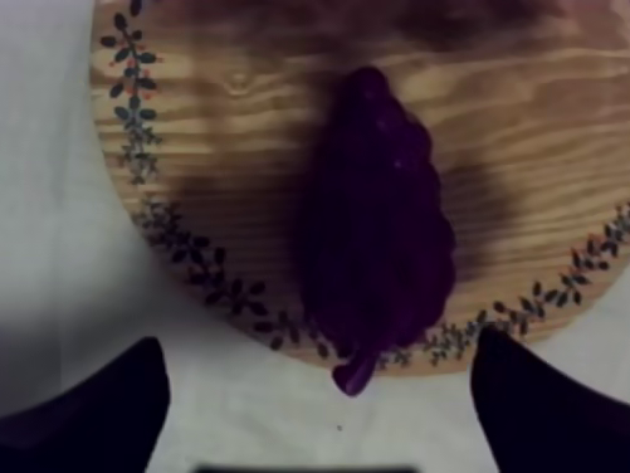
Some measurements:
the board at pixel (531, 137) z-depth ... 21.1 cm
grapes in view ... yes
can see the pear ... no
